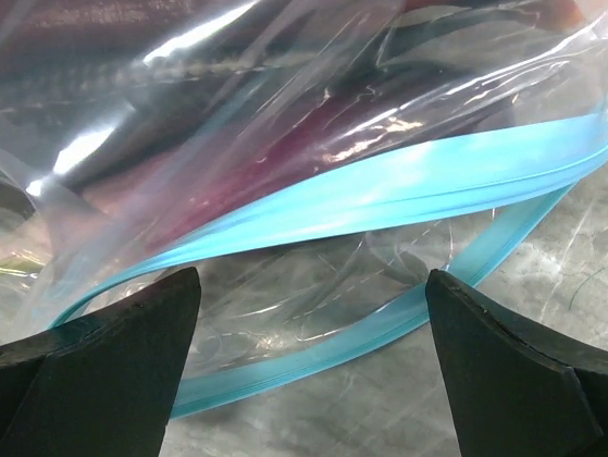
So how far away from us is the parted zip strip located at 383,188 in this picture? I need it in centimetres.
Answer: 12.8
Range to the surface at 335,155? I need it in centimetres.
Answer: 15.9
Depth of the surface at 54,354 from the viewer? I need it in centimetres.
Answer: 7.9
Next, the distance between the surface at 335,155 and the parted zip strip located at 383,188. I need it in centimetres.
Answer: 3.7
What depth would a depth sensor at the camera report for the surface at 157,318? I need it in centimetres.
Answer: 11.7
